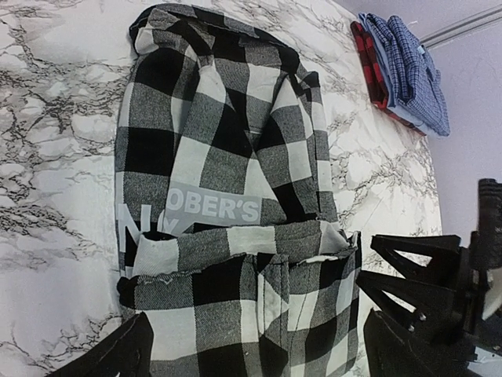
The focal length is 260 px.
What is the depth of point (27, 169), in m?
0.141
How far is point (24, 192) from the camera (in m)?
0.138
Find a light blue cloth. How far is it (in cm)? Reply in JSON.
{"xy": [394, 106], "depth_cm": 38.8}
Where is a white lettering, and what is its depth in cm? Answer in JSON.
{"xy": [209, 200], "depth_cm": 20.6}
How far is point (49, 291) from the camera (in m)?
0.139
